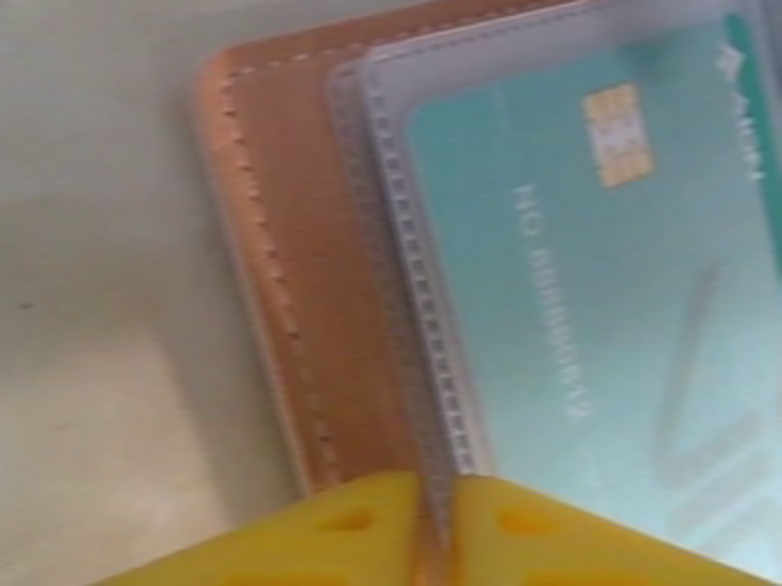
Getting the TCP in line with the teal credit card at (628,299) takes 2 centimetres to the right and 1 centimetre up.
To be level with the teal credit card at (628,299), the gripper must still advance 2 centimetres.
